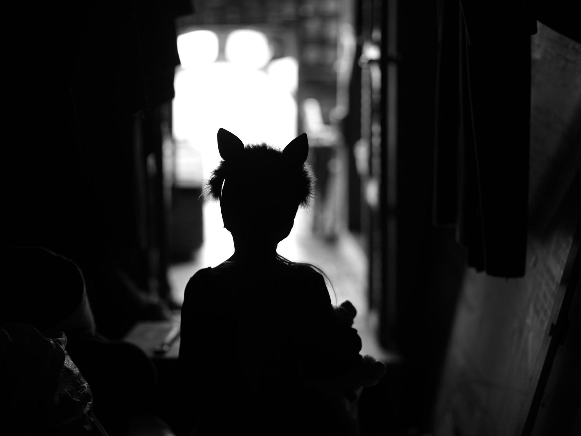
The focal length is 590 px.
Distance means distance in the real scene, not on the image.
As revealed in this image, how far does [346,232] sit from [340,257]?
1.08 m

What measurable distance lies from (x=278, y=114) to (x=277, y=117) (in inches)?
2.5

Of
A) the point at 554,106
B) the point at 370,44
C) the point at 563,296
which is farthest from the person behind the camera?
the point at 370,44

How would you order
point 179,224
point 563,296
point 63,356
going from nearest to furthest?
point 63,356 < point 563,296 < point 179,224

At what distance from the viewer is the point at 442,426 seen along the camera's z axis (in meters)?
2.14

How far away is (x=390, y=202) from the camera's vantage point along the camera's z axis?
9.39 ft

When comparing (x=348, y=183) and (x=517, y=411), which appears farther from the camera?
(x=348, y=183)

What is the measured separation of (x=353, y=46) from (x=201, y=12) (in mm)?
4188

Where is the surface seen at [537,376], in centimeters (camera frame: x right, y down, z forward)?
(59, 38, 141)

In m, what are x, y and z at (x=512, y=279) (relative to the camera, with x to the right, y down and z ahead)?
(0.67, 0.18, 1.78)

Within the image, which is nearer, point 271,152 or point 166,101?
point 271,152

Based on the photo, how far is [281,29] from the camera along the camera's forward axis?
8719mm

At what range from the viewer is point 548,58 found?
168 centimetres

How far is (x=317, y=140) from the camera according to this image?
21.3ft

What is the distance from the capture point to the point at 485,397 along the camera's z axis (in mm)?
1772

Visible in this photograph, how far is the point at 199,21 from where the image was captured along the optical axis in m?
8.64

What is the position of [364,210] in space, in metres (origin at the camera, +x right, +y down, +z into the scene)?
(0.69, -0.07, 5.53)

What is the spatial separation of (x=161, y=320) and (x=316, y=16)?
272 inches

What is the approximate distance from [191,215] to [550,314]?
14.1ft

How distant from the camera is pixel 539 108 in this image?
67.1 inches

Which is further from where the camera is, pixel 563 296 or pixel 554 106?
pixel 554 106

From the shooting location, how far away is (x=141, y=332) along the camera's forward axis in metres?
2.41

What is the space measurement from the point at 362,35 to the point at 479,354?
2.16 metres
